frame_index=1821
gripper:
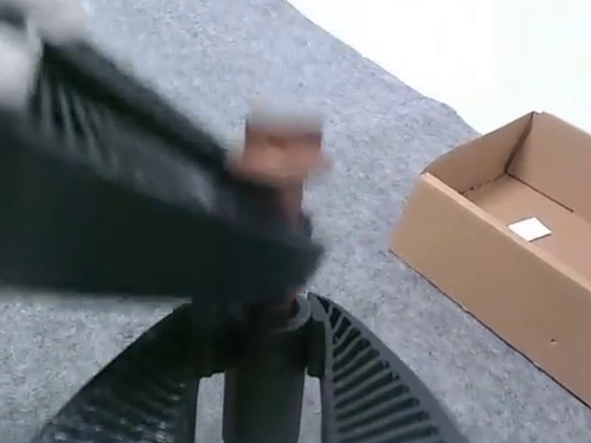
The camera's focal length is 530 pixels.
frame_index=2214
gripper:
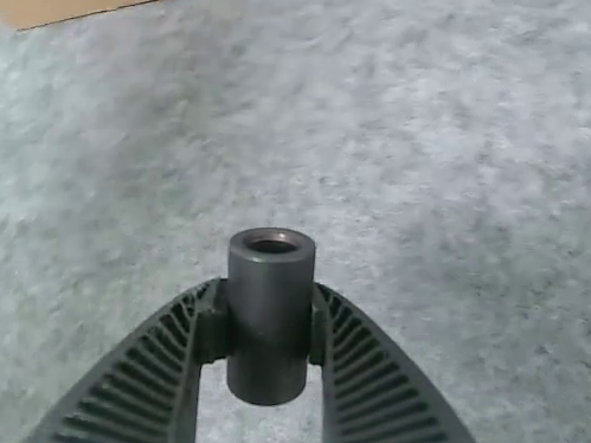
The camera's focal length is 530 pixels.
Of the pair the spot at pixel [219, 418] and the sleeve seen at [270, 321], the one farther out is the spot at pixel [219, 418].
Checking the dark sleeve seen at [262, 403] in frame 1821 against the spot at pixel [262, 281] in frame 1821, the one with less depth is the spot at pixel [262, 281] in frame 1821.
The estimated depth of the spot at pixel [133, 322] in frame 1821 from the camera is 0.290 m.
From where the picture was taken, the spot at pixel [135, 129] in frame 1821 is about 0.109 m away.
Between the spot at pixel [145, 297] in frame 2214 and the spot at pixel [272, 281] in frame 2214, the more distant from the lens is the spot at pixel [145, 297] in frame 2214.
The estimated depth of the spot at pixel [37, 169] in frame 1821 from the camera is 0.067 m.
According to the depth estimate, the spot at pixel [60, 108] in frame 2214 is 0.294 m from the camera.
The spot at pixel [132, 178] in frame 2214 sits 0.269 m from the camera.
